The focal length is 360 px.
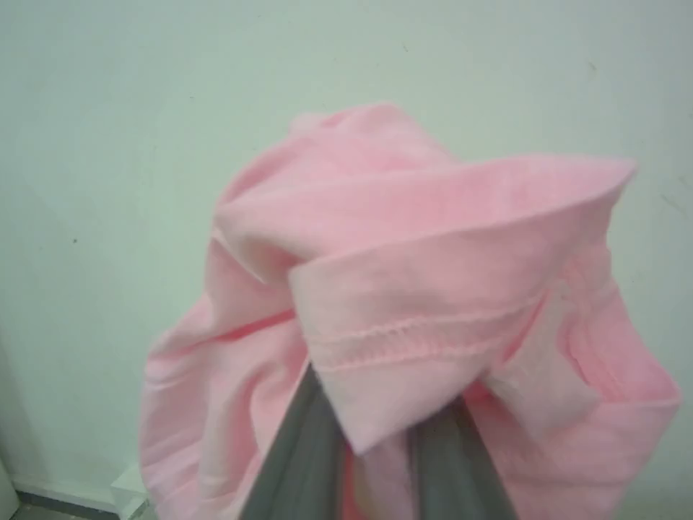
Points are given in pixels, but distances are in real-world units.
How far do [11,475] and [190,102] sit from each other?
2.792 feet

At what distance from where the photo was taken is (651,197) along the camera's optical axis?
1.137 ft

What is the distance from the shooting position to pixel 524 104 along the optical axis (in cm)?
36.0

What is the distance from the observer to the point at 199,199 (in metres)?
0.480

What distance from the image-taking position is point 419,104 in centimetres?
38.7

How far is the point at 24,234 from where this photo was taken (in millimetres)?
563

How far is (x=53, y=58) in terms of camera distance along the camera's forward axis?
478 mm

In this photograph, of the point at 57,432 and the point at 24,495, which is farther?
the point at 24,495

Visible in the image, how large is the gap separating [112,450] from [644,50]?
3.133ft

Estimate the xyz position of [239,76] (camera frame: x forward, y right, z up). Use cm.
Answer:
(42.8, -12.6, 21.5)

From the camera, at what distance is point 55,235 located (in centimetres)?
54.9

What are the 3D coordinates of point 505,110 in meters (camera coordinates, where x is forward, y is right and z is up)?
(0.366, 0.172, 0.163)

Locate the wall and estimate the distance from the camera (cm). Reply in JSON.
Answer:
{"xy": [75, 107], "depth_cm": 48.7}

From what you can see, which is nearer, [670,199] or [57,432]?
[670,199]

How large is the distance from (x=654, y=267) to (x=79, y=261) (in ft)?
2.483

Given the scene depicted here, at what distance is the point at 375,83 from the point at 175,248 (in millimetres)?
337

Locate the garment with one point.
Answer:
[435,238]

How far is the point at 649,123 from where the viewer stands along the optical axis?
331 millimetres

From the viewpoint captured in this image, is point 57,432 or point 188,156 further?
point 57,432
